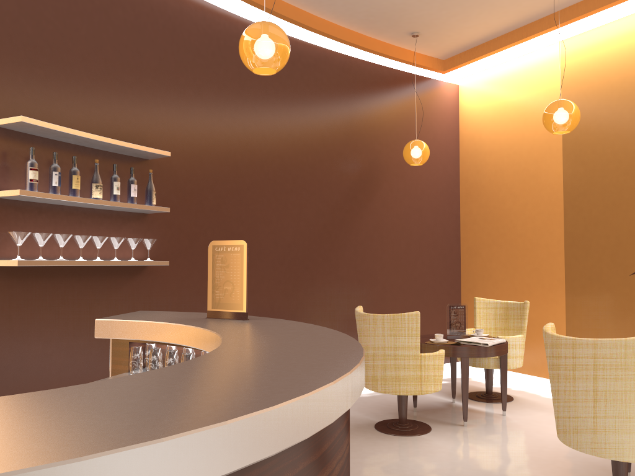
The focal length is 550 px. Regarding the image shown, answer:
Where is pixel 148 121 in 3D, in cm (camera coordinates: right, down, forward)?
(-139, -96, 452)

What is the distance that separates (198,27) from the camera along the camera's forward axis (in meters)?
4.97

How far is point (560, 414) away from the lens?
318cm

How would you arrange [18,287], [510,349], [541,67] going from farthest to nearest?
1. [541,67]
2. [510,349]
3. [18,287]

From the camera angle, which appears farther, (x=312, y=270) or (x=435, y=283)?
(x=435, y=283)

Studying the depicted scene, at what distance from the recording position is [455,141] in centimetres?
735

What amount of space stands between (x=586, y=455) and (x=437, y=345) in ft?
4.51

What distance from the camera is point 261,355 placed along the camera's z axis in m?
1.75

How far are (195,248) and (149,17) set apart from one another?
6.46ft

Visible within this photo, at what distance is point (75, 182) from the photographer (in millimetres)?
3748

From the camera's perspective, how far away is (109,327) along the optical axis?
286 centimetres

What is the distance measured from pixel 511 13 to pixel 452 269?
124 inches

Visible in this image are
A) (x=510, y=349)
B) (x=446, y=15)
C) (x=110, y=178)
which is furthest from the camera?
(x=446, y=15)

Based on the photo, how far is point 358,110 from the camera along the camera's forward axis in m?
6.44

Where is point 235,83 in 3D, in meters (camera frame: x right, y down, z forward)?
(-0.79, -1.48, 5.29)

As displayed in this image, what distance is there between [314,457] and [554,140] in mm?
5741

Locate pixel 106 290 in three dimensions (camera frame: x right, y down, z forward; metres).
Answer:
(-1.59, 0.40, 4.15)

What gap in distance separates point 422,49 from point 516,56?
1.12 m

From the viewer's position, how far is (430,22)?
5958 millimetres

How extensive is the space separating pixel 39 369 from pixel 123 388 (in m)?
2.79

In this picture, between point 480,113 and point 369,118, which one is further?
point 480,113

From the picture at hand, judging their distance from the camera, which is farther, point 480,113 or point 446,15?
point 480,113

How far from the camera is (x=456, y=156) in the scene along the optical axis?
7344mm
